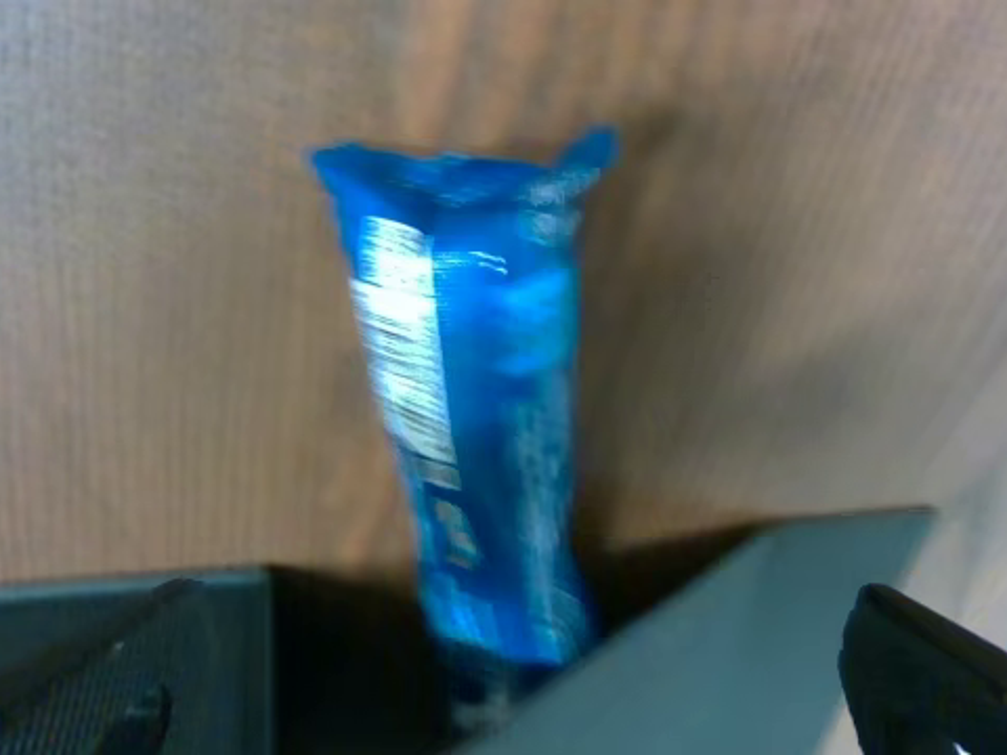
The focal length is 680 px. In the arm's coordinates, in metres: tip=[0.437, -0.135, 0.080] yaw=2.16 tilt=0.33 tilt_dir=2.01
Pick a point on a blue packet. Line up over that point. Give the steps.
Blue packet: pixel (456, 221)
Spot straight below the gripper: (437, 433)
Gap right in the picture ≈ 0.007 m
Gap up in the picture ≈ 0.041 m
Picture right, in the arm's axes = (cos(yaw), sin(yaw)) = (cos(2.16), sin(2.16)) = (-0.556, 0.831)
Picture up, in the arm's axes = (-sin(yaw), cos(yaw)) = (-0.831, -0.556)
Move = gap right × picture right + gap up × picture up = 0.007 × (-0.556, 0.831) + 0.041 × (-0.831, -0.556) = (-0.038, -0.017) m
Goal = tip + move = (0.437, -0.135) + (-0.038, -0.017) = (0.399, -0.152) m
Distance to move = √((-0.038)² + (-0.017)²) = 0.042 m
Lined up before the move (within 0.02 m)? 0.042 ≥ 0.02, so no
